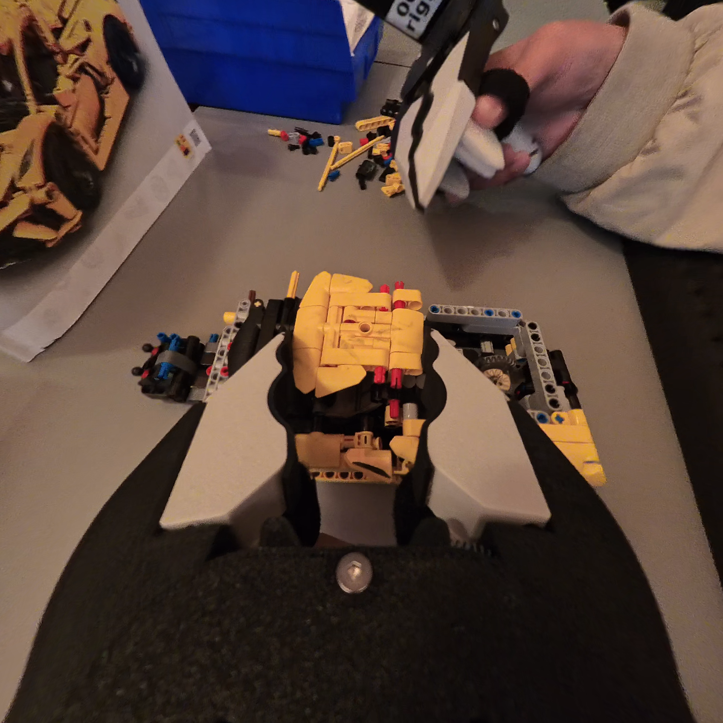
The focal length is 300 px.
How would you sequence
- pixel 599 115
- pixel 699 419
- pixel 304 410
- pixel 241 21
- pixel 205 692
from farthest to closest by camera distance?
pixel 241 21, pixel 599 115, pixel 699 419, pixel 304 410, pixel 205 692

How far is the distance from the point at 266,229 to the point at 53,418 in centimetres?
20.4

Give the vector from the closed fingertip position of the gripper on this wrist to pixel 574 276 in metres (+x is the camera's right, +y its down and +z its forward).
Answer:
(0.182, -0.058, 0.106)

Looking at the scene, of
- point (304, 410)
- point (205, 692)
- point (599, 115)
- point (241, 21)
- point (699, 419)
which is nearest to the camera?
point (205, 692)

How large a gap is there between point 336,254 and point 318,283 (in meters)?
0.117

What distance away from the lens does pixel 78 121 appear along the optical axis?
0.674 feet

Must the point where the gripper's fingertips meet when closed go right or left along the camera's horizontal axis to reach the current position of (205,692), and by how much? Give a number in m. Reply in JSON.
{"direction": "left", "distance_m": 0.020}

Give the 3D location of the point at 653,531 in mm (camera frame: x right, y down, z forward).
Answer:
(162, 94, 168)

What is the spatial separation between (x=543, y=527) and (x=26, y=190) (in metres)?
0.298

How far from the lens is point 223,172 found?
31.0cm

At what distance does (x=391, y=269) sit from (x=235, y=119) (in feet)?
0.958

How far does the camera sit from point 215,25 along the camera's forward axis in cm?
29.7

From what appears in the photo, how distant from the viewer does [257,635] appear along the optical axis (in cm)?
4.3

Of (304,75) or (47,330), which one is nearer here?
(47,330)

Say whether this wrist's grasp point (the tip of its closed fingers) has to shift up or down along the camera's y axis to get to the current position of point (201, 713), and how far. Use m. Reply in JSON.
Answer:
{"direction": "down", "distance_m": 0.057}

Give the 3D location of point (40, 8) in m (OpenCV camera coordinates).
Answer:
(-0.190, -0.209, 0.179)

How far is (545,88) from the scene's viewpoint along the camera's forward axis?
20.4 centimetres

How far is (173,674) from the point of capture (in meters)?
0.040

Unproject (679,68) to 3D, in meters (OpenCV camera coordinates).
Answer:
(0.214, -0.197, 0.204)

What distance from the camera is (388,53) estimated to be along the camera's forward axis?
466mm

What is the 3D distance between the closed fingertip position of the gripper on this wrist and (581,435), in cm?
11.2

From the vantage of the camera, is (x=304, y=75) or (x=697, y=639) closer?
(x=697, y=639)

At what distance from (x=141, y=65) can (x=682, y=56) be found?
1.303 ft

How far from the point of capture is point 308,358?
0.136 meters

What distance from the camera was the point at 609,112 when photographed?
8.48 inches

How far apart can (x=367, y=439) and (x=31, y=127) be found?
0.269 metres

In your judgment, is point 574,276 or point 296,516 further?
point 574,276
